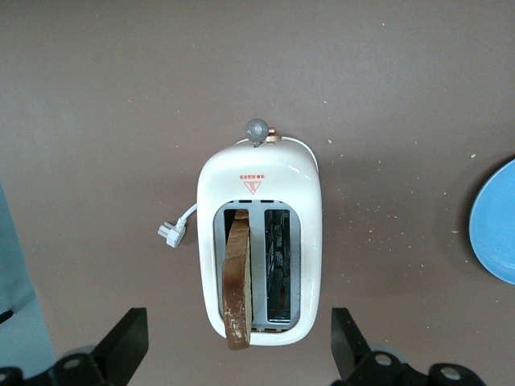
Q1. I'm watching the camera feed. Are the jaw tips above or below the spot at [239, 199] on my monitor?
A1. below

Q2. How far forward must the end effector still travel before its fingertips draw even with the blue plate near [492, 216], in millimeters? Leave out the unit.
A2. 270

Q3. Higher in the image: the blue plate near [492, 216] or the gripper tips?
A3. the blue plate near [492, 216]

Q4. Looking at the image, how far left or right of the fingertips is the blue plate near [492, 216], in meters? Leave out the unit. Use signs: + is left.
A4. -0.335

